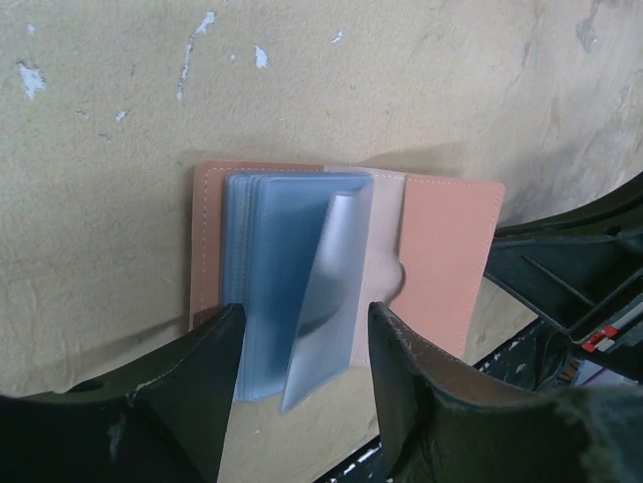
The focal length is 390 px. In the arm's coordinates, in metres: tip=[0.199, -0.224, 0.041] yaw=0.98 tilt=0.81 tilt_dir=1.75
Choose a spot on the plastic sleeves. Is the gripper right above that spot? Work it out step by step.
Plastic sleeves: at (290, 252)
Spot straight below the gripper: (299, 307)
Offset right in the picture ≈ 0.000 m
Offset up in the picture ≈ 0.021 m
Picture right, in the arm's axes = (cos(yaw), sin(yaw)) = (cos(0.98), sin(0.98)) = (0.557, 0.830)
Picture up, in the arm's axes = (-sin(yaw), cos(yaw)) = (-0.830, 0.557)
Move = offset right · picture right + offset up · picture up = 0.000 · (0.557, 0.830) + 0.021 · (-0.830, 0.557) = (-0.017, 0.012) m
New position = tip + move = (0.199, -0.224) + (-0.017, 0.012) = (0.182, -0.212) m
Distance to move = √((-0.017)² + 0.012²) = 0.021 m
Lined up (within 0.02 m)? 0.021 ≥ 0.02, so no
